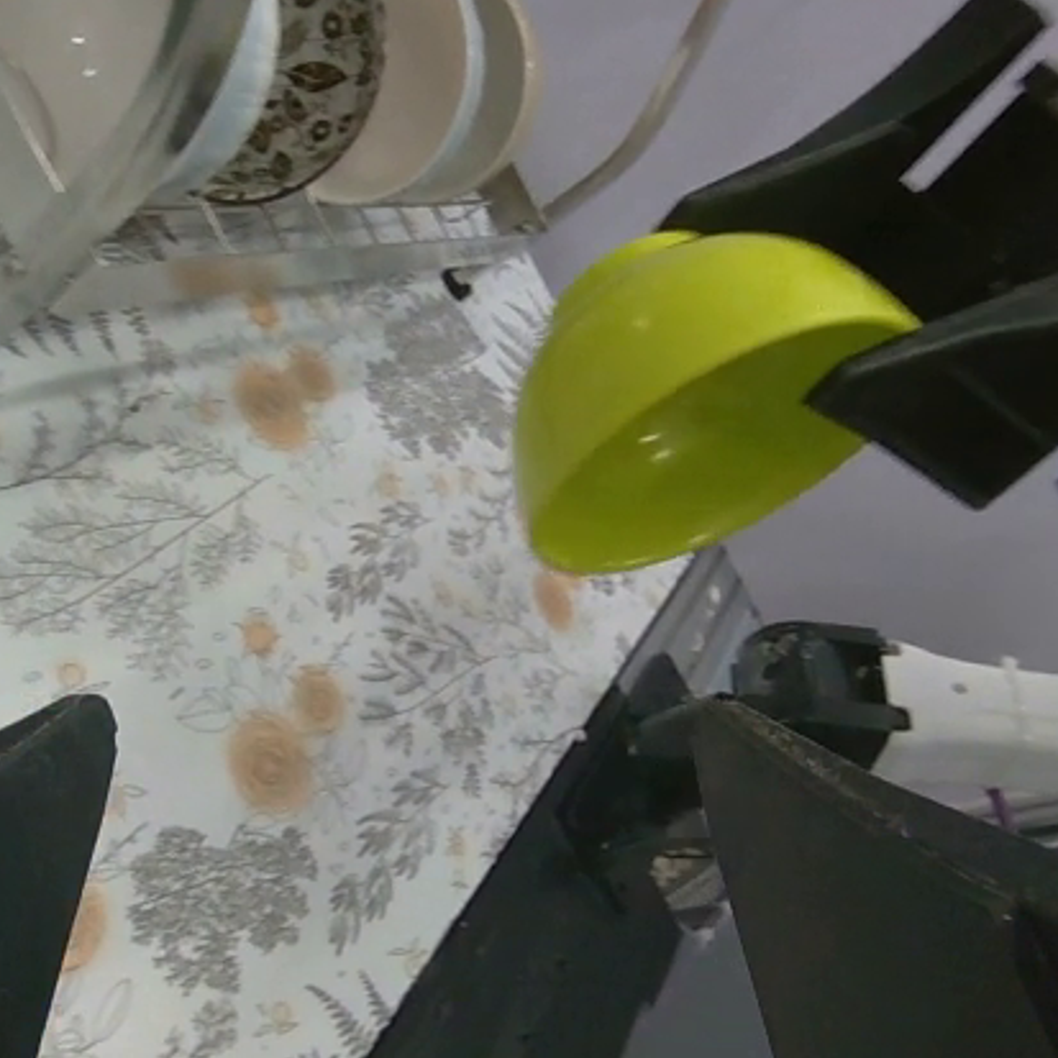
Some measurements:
closest to cam between the white bowl @ 426,103 and the glossy round lime bowl @ 644,452?
A) the glossy round lime bowl B) the white bowl
A)
Could you tell me the width of the glossy round lime bowl @ 644,452?
A) 17.5 centimetres B) 9.3 centimetres
B)
Distance of the glossy round lime bowl @ 644,452 relative to the dark floral bowl @ 331,55?
A) 10.5 centimetres B) 20.5 centimetres
B)
Could you estimate how far the dark floral bowl @ 331,55 is from the camera?
A) 55.6 centimetres B) 16.5 centimetres C) 37.1 centimetres D) 24.7 centimetres
C)
